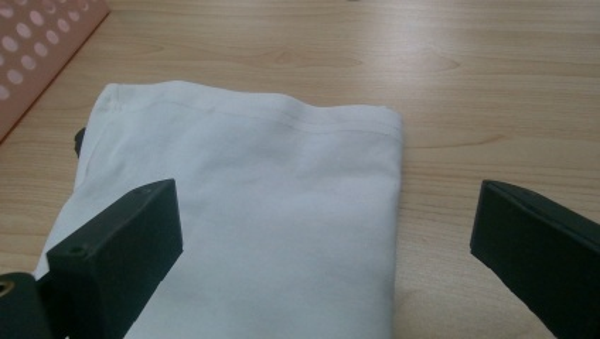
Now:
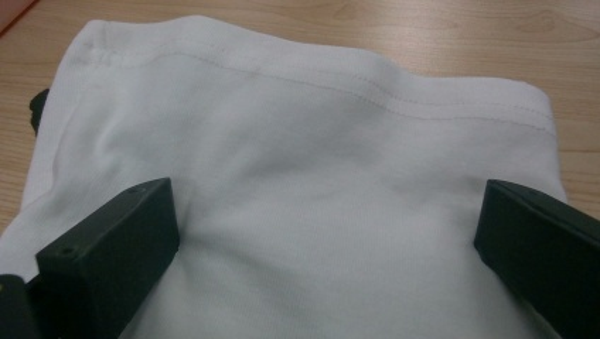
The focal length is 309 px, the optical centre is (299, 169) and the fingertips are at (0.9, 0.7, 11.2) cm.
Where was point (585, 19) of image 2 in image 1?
[451, 53]
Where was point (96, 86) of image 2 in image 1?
[112, 123]
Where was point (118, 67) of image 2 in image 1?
[126, 111]
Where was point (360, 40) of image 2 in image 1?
[291, 78]
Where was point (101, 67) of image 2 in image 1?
[115, 112]
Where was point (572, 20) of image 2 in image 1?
[442, 55]
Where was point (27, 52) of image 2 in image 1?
[65, 101]
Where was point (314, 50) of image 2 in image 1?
[249, 93]
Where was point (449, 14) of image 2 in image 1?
[356, 55]
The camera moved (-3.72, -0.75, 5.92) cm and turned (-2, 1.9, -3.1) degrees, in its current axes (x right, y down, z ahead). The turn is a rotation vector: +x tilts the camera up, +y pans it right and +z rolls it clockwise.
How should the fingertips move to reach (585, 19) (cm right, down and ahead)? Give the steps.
Same point in image 1: (451, 53)
Lens distortion: small
With the camera's turn undone = (451, 53) rotated by (2, -1.9, 3.1) degrees = (447, 51)
Shift in x = 447 - 585 = -138 px
Pixels from centre = 447 - 299 = 148 px
Depth = (focal length · move right - pixels from centre · move ahead) / shift = (309 · (-3.72) - 148 · 5.92) / (-138) = (-1149.48 - 876.16) / (-138) = -2025.64 / (-138) = 14.7 cm
Right of the camera = (x - centre x) · depth / focal length = (585 - 299) · 14.7 / 309 = 13.6 cm
Down from the camera = (y - centre y) · depth / focal length = (19 - 169) · 14.7 / 309 = -7.1 cm
From the fingertips = (right, down, depth) - fingertips = (13.6, -7.1, 14.7) - (0.9, 0.7, 11.2) = (12.7, -7.8, 3.5) cm
Would closing now pinch that exact spot? no
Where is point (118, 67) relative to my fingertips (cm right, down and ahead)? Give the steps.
Same point in image 1: (126, 111)
Lens distortion: small
With the camera's turn undone = (126, 111) rotated by (2, -1.9, 3.1) degrees = (115, 89)
Shift in y = 89 - 67 = 22 px
Pixels from centre = 89 - 169 = -80 px
Depth = (focal length · move down - pixels from centre · move ahead) / shift = (309 · (-0.75) - (-80) · 5.92) / 22 = (-231.75 - (-473.6)) / 22 = 241.85 / 22 = 11.0 cm
Right of the camera = (x - centre x) · depth / focal length = (118 - 299) · 11.0 / 309 = -6.4 cm
Down from the camera = (y - centre y) · depth / focal length = (67 - 169) · 11.0 / 309 = -3.6 cm
From the fingertips = (right, down, depth) - fingertips = (-6.4, -3.6, 11.0) - (0.9, 0.7, 11.2) = (-7.3, -4.3, -0.2) cm
Would closing now pinch that exact spot? no
